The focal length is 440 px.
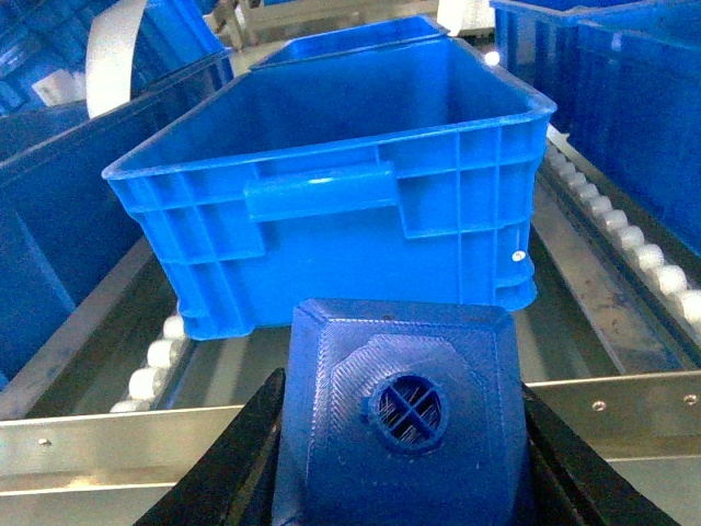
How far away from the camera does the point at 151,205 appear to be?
1.034 feet

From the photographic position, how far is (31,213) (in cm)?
41.4

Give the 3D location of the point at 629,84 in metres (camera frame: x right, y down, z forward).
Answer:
(0.289, -0.204, 0.472)

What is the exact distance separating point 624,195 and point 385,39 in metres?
0.682

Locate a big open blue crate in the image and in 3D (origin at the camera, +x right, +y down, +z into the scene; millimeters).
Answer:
[330,164], at (-20, -72, 290)

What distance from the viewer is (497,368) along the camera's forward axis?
7.4 centimetres

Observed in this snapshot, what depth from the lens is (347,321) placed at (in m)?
0.075

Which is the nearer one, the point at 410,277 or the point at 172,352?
the point at 410,277

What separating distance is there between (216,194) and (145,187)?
0.051 m

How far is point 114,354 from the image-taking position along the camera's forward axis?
1.410 ft

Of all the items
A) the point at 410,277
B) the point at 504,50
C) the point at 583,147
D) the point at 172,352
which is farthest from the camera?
the point at 504,50

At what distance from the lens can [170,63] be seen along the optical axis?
2.529 feet

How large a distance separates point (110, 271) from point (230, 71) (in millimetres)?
661

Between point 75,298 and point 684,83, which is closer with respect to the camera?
point 684,83

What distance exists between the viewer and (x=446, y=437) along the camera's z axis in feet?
0.228

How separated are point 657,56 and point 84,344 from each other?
597 mm

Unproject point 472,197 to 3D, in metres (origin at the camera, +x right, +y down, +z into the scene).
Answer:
(0.077, -0.053, 0.304)

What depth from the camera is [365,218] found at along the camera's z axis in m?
0.313
